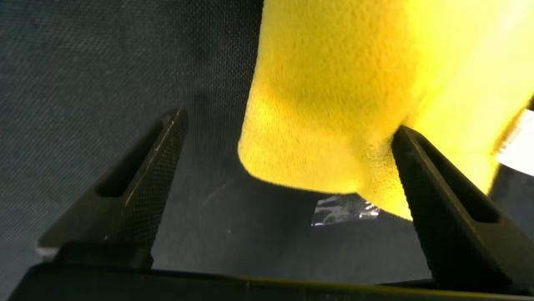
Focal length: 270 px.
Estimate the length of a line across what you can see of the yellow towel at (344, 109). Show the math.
Real size ≈ 13.9 cm
Endpoints: (247, 109), (521, 109)
Size in the image = 521 − 247 = 274 px
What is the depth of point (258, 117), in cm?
12.8
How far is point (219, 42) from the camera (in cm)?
12.9
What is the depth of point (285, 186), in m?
0.187
